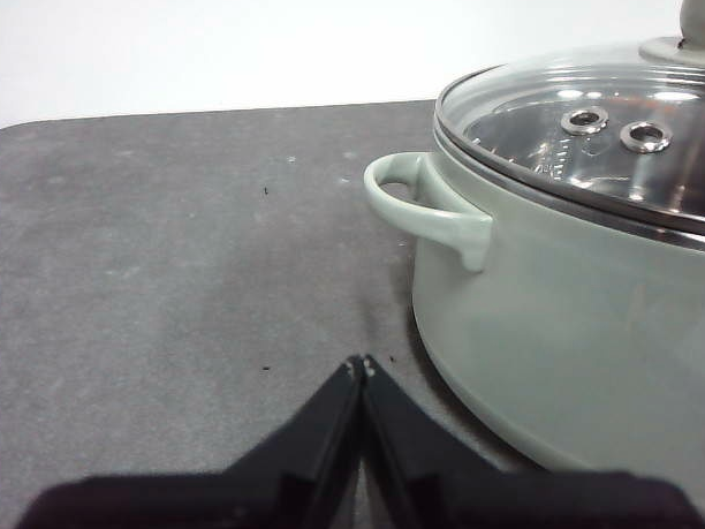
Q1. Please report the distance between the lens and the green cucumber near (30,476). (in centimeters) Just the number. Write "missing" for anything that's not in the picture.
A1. missing

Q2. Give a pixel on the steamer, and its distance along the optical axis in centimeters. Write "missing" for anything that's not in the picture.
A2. (560,334), 19 cm

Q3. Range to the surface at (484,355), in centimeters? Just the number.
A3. 22

